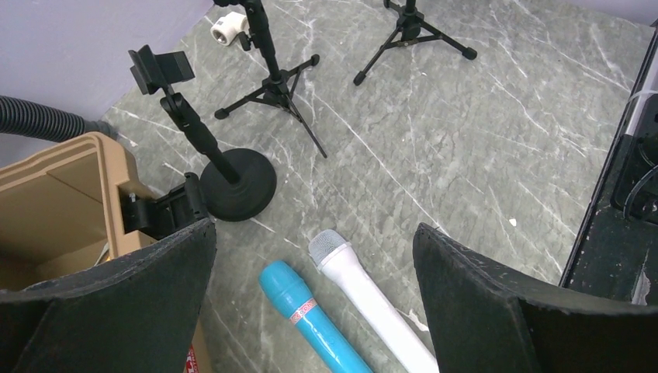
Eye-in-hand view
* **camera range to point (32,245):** 0.41 m
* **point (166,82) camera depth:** 0.28 m
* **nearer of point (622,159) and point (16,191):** point (16,191)
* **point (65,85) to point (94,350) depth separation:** 0.42 m
